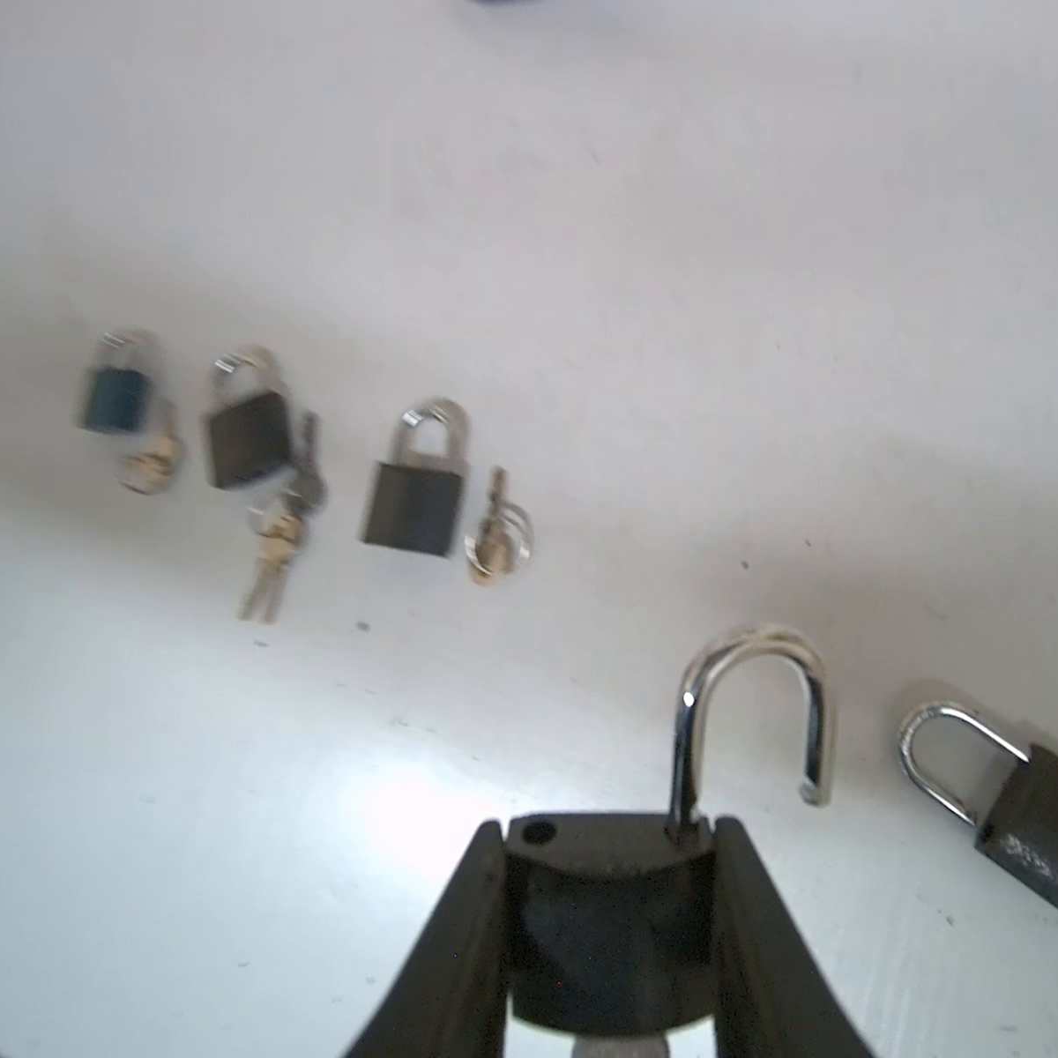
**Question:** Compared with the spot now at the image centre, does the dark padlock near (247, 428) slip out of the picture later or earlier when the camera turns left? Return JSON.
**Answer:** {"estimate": "later"}

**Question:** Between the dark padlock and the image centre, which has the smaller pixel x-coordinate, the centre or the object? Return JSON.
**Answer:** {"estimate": "the object"}

